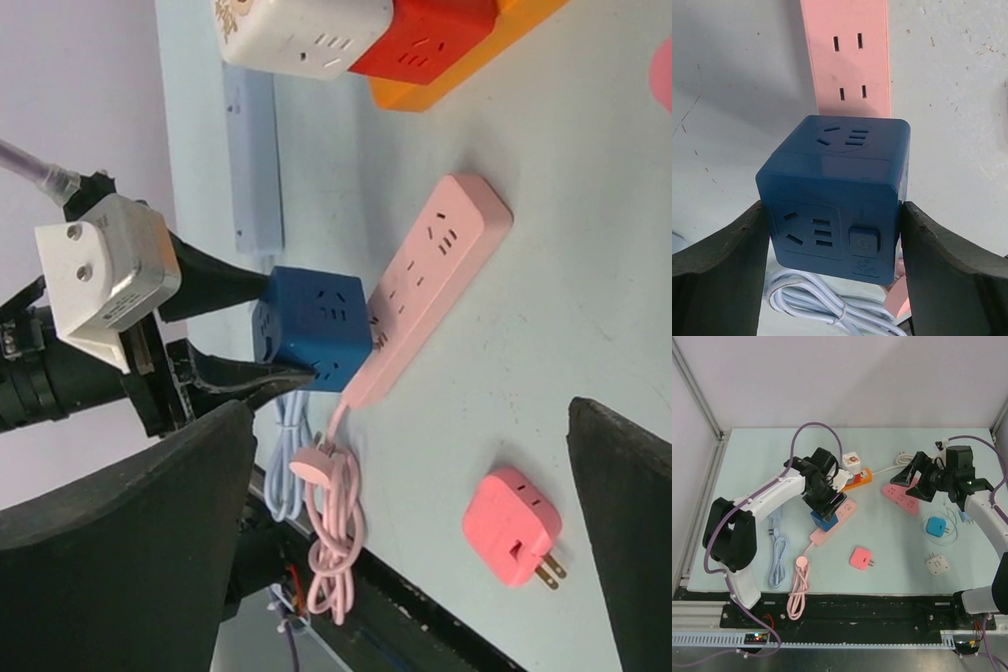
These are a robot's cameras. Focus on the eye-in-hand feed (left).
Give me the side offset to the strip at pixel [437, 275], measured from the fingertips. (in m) Right 0.015 metres
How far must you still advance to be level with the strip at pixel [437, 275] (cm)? 17.5 centimetres
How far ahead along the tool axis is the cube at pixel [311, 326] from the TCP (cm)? 15.2 centimetres
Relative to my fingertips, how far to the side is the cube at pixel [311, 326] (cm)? Left 6.0 centimetres
